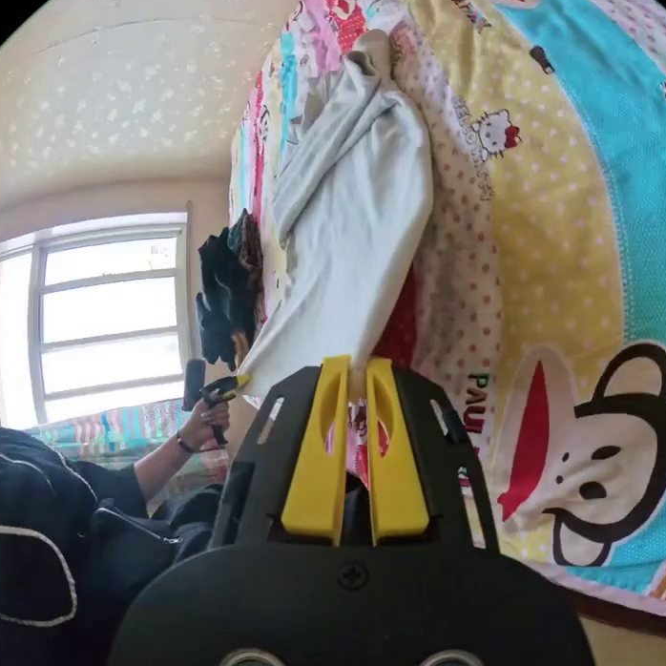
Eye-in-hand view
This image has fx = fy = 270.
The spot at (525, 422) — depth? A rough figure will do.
Approximately 7 inches
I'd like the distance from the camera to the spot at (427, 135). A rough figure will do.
Approximately 10 inches
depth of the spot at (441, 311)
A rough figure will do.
Approximately 11 inches
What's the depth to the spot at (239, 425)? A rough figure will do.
Approximately 73 inches
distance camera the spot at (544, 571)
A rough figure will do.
Approximately 5 inches
